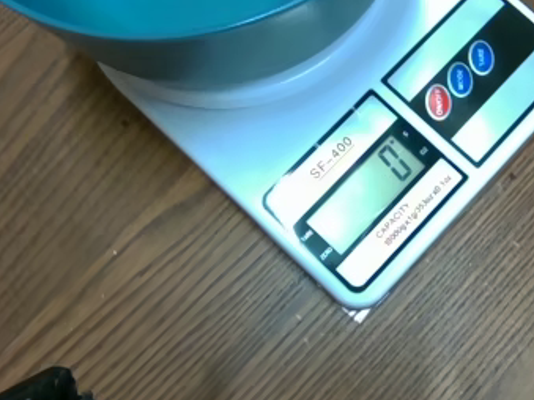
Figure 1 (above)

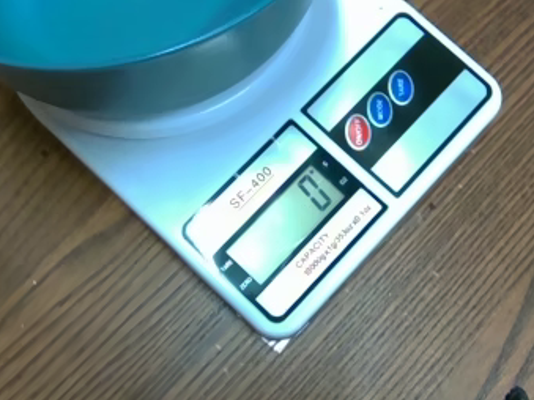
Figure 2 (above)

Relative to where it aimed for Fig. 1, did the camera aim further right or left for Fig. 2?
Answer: right
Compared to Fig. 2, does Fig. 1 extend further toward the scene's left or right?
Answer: left
